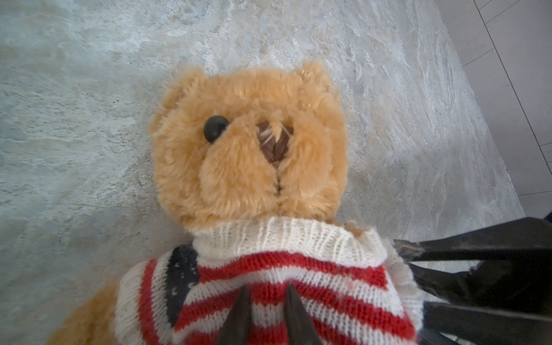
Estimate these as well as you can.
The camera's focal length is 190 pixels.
(1) Answer down or up: on screen, which way is the teddy bear from the sweater seen at (349, 276)?
Solution: up
(2) Horizontally, relative to the teddy bear, is the sweater seen at (349, 276) left or right in the picture?
Solution: right
